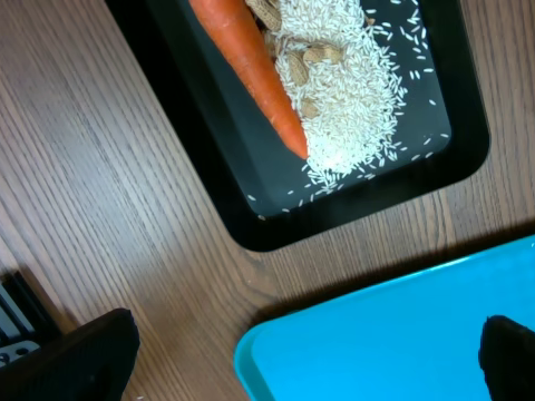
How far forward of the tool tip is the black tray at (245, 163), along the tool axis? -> Estimated 191 millimeters.
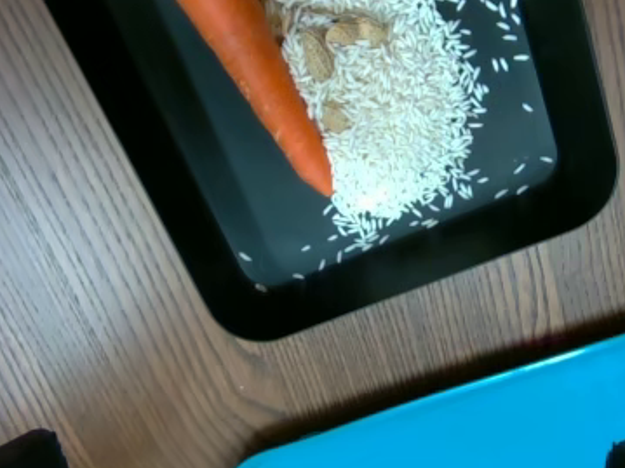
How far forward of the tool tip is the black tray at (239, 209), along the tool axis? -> Estimated 190 millimeters.
